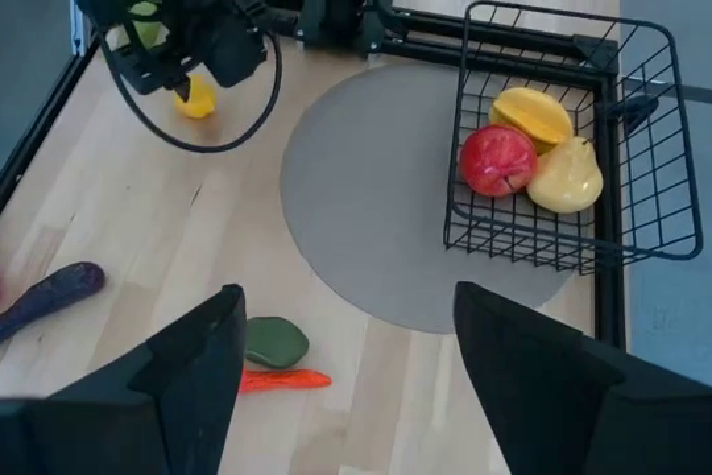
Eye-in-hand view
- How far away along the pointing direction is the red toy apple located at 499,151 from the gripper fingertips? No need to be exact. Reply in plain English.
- The approach depth from the fingertips to the red toy apple located at 499,151 is about 0.38 meters.
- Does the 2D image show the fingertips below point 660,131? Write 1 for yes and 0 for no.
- 1.
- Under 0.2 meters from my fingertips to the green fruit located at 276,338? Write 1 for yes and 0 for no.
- 0
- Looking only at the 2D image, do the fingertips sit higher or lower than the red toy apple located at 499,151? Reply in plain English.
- The fingertips are lower in the 2D image.
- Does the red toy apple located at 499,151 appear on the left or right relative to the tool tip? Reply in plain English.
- With respect to the fingers, the red toy apple located at 499,151 is located on the right.
